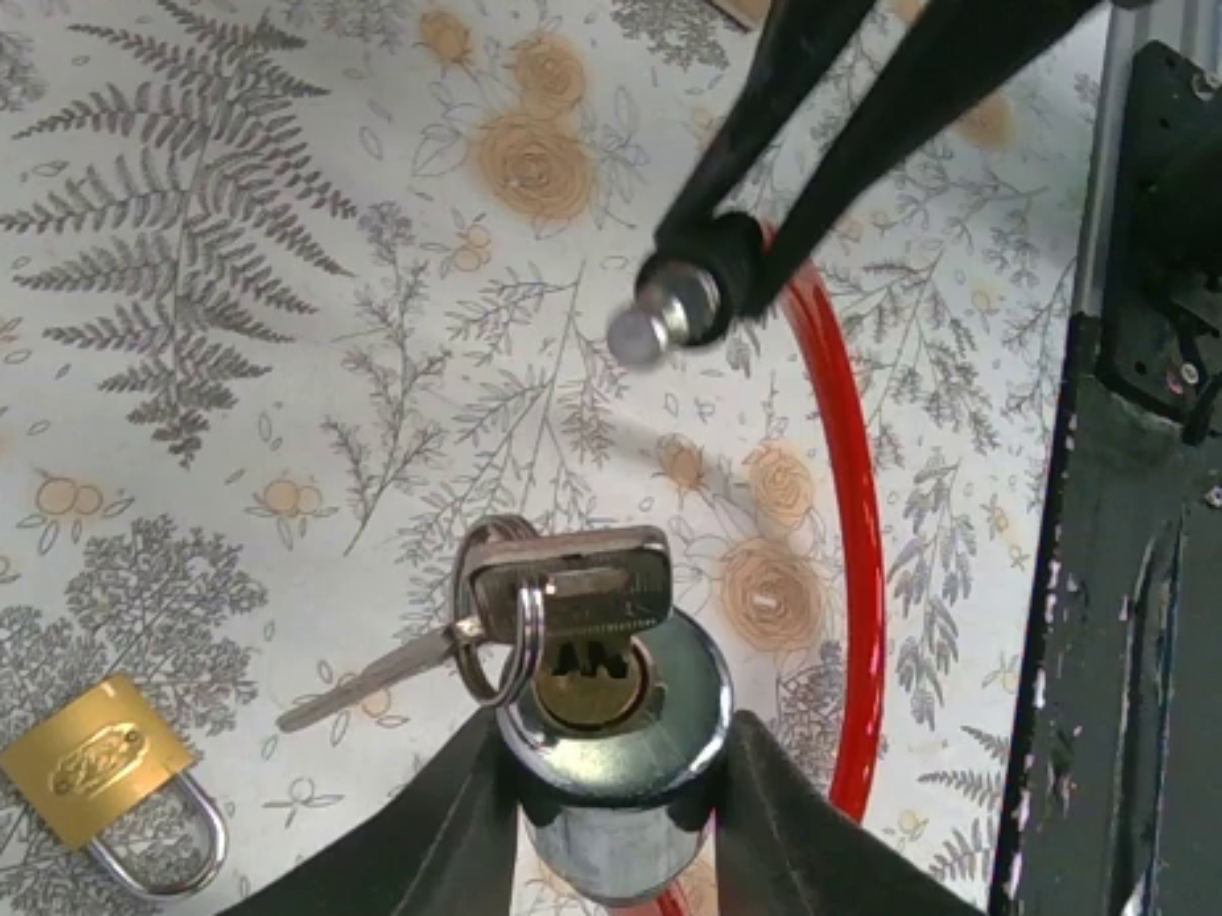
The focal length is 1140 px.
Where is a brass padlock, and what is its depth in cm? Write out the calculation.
Pixel: (98, 756)
Endpoints: (58, 714), (200, 888)
Size in the image = √((200 - 58)² + (888 - 714)²) = 225 px
Real size ≈ 5.8 cm
Depth = focal length · real size / size in the image = 1140 · 5.8 / 225 = 29.4 cm
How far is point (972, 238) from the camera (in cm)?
47.8
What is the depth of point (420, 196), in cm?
37.8
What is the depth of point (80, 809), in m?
0.283
